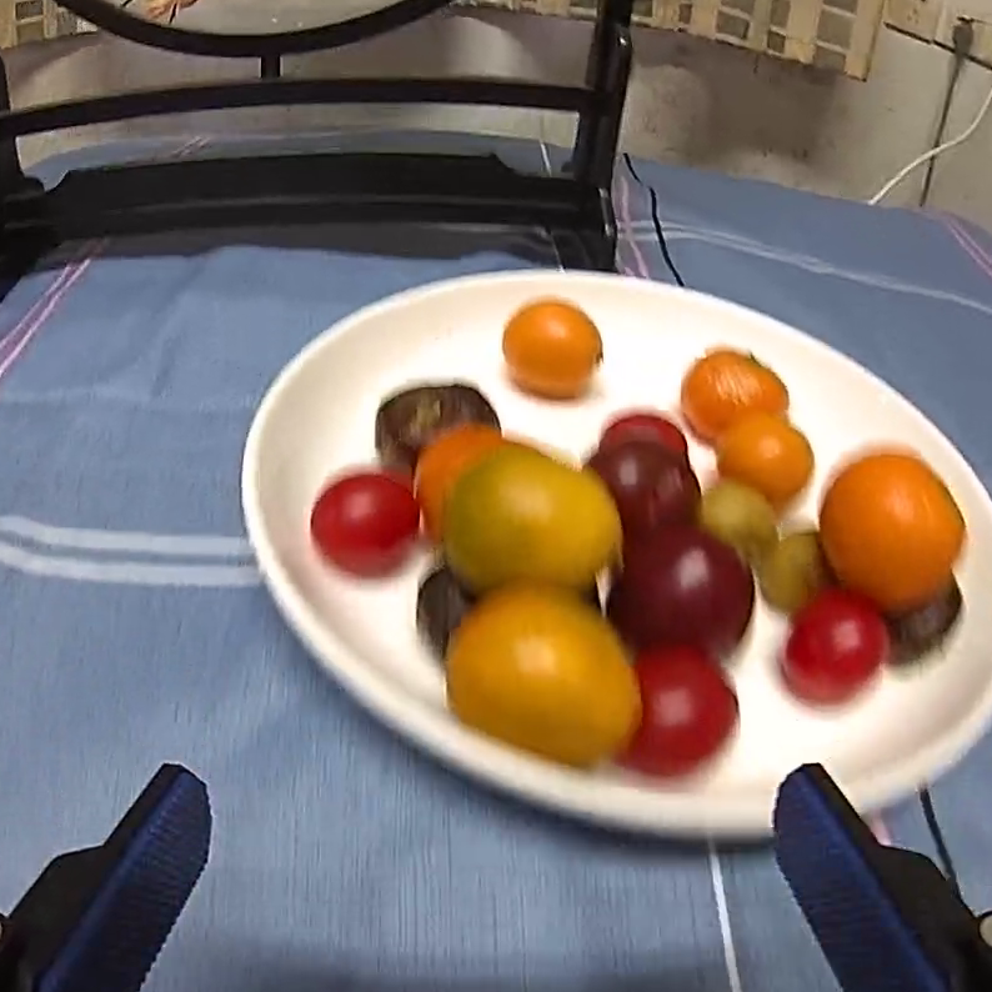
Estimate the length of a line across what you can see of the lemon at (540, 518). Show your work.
Actual size ≈ 4.1 cm
Edges: (441, 520), (617, 518)
Size in pixels = sqrt((617 - 441)^2 + (520 - 518)^2) = 176 px
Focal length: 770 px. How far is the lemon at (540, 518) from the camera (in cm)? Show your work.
Depth = focal length * actual size / size in pixels = 770 * 4.1 / 176 = 17.9 cm
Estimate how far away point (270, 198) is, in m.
0.364
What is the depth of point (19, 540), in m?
0.232
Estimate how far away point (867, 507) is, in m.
0.187
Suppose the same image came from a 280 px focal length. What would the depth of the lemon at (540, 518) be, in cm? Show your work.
Depth = focal length * actual size / size in pixels = 280 * 4.1 / 176 = 6.5 cm
